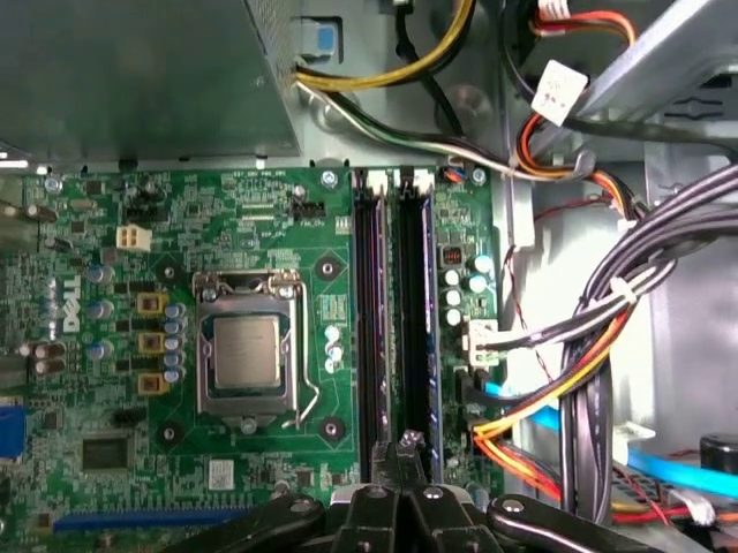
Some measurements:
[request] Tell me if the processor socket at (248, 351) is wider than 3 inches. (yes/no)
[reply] No
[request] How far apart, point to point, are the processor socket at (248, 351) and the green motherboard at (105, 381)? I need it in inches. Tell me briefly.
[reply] Best guess: 2.8 inches.
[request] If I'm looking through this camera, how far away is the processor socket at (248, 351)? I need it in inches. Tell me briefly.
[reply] 8.2 inches, roughly.
